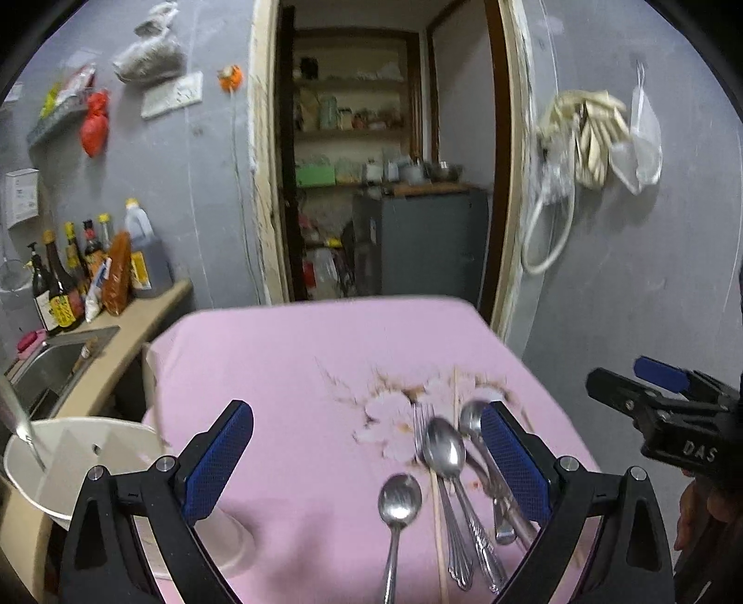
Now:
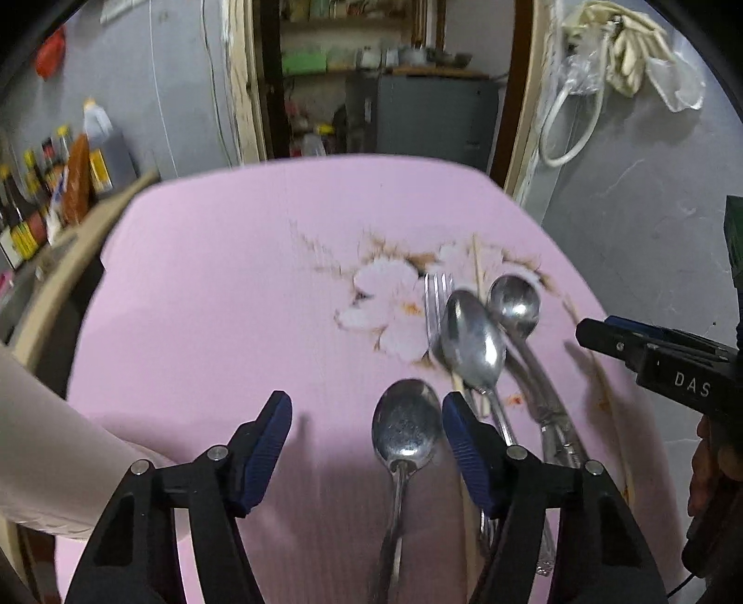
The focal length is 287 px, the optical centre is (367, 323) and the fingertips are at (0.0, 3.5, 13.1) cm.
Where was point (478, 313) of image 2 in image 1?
[447, 430]
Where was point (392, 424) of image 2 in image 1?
[390, 498]
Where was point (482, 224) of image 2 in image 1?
[463, 355]
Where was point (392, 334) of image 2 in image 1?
[391, 446]
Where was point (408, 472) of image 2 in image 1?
[400, 528]
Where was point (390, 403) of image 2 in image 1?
[389, 487]
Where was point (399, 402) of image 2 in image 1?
[395, 485]
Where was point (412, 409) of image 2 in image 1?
[404, 489]
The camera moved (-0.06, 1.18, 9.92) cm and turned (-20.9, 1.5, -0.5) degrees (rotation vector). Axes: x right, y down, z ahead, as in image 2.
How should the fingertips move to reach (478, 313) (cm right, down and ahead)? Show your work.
Match in image 1: (447, 430)
Lens distortion: small
Corrected for the turn = (447, 430) rotated by (20.9, -1.5, 0.5) degrees = (434, 321)
Parallax in x = 434 - 478 = -44 px
Pixels from centre = 434 - 367 = 67 px
Depth = (focal length · move right - pixels from centre · move ahead) / parallax = (287 · (-0.06) - 67 · 9.92) / (-44) = (-17.22 - 664.64) / (-44) = -681.86 / (-44) = 15.5 cm
Right of the camera ≈ 6.4 cm
Down from the camera ≈ -0.6 cm
From the fingertips = (right, down, depth) - fingertips = (6.4, -0.6, 15.5) - (0.0, 3.5, 13.1) = (6.4, -4.1, 2.4) cm
Between the fingers? no
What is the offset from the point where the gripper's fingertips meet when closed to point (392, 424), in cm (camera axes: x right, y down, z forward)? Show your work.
Match in image 1: (390, 498)
Lens distortion: too large to triangulate
Depth by eye ≈ 12.4 cm
Right of the camera ≈ 1.1 cm
Down from the camera ≈ 4.6 cm
From the fingertips = (right, down, depth) - fingertips = (1.1, 4.6, 12.4) - (0.0, 3.5, 13.1) = (1.1, 1.1, -0.7) cm
Between the fingers? yes
